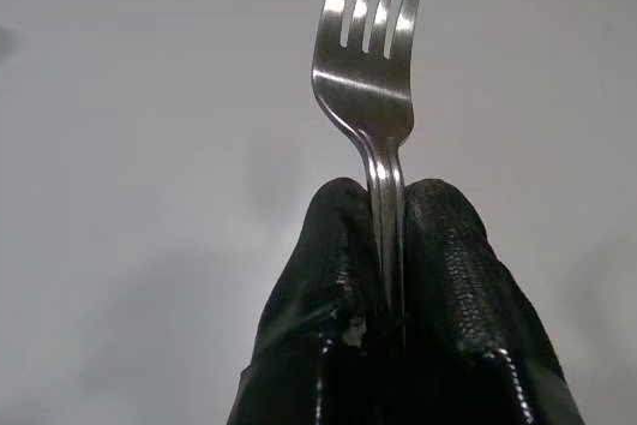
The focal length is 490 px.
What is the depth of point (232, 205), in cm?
22.9
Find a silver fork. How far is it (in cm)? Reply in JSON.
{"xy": [360, 82], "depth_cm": 11.6}
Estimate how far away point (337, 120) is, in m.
0.11
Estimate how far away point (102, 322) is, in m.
0.18
